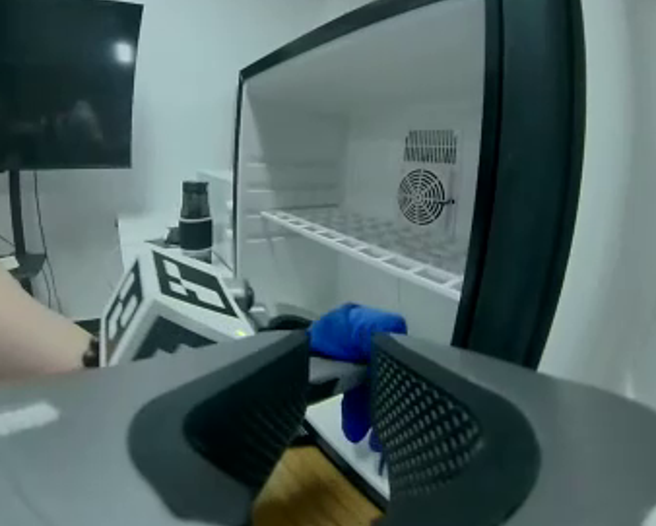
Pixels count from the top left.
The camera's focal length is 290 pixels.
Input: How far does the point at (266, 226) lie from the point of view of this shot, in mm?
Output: 469 mm.
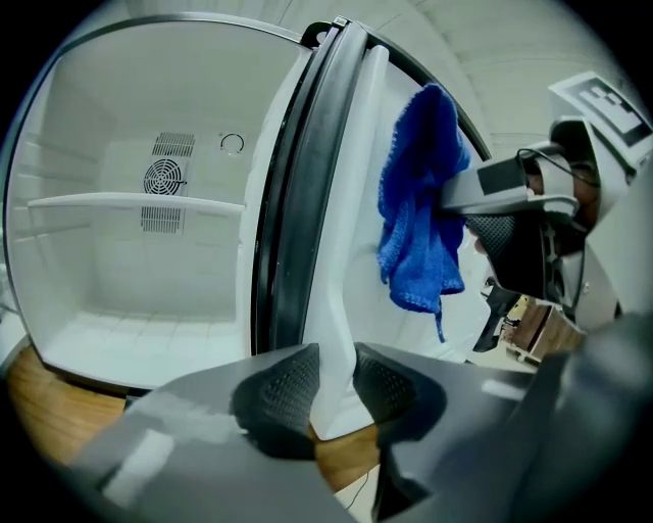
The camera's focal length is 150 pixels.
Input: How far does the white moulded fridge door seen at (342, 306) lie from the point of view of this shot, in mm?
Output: 97 mm.
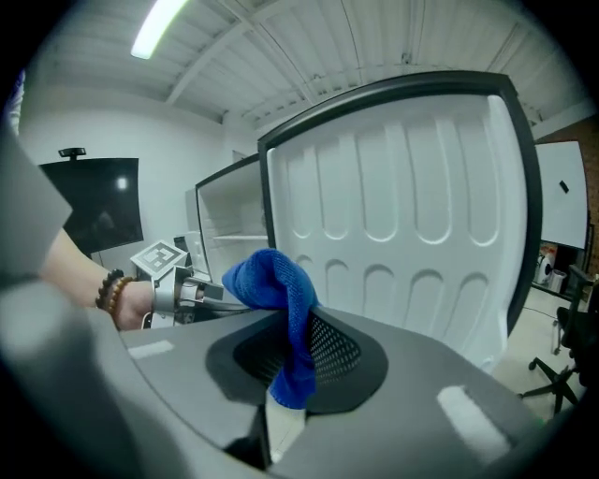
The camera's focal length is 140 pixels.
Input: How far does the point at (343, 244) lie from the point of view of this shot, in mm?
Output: 200 mm.
